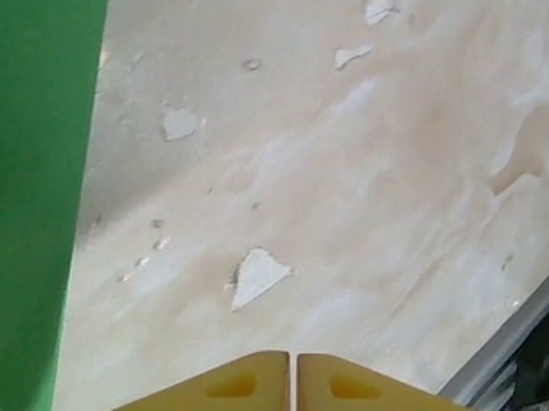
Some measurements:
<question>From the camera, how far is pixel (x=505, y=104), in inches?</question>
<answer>7.3 inches</answer>
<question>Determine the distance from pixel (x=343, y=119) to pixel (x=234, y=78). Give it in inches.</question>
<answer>1.3 inches</answer>
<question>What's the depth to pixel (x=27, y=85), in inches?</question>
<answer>3.5 inches</answer>
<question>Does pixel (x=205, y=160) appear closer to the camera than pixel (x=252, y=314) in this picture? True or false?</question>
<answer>True</answer>
